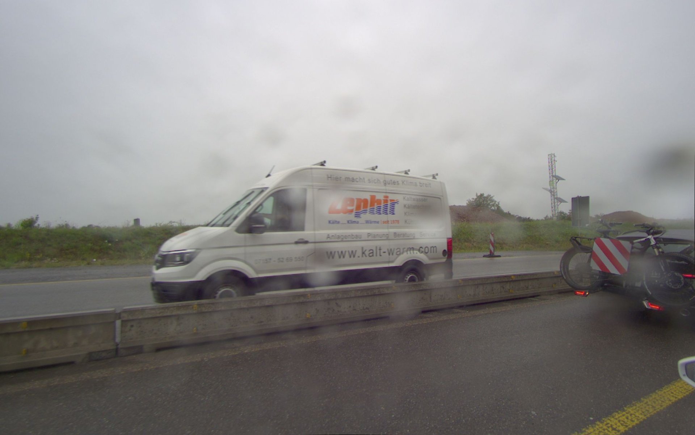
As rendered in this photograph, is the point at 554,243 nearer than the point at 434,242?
Yes

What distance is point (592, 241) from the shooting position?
527cm

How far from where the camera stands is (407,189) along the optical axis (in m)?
7.36

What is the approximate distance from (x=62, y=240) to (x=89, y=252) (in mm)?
1755

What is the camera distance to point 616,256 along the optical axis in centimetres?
504

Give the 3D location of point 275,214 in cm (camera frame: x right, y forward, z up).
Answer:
(-123, 591, 10)

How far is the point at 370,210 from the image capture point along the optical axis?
685 cm

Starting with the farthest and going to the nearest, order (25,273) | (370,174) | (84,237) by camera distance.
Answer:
(84,237) → (25,273) → (370,174)

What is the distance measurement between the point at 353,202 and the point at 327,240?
86 centimetres

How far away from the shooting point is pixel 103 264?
12132 mm

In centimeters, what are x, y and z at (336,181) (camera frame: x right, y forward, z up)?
(-26, 663, 69)

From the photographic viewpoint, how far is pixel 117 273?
10.1 meters

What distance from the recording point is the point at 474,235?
8213mm

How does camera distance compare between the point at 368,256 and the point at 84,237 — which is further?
the point at 84,237

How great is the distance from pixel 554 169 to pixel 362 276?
3545mm

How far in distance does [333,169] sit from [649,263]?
16.1ft

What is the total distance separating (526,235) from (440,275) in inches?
78.7

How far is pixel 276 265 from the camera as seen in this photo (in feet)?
19.3

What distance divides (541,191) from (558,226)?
1.97ft

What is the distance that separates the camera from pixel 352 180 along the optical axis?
6727mm

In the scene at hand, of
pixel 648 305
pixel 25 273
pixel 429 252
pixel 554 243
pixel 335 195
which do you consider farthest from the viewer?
pixel 25 273

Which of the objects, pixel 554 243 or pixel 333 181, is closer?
pixel 554 243

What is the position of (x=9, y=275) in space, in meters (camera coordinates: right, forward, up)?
(-9.12, 9.53, -1.43)
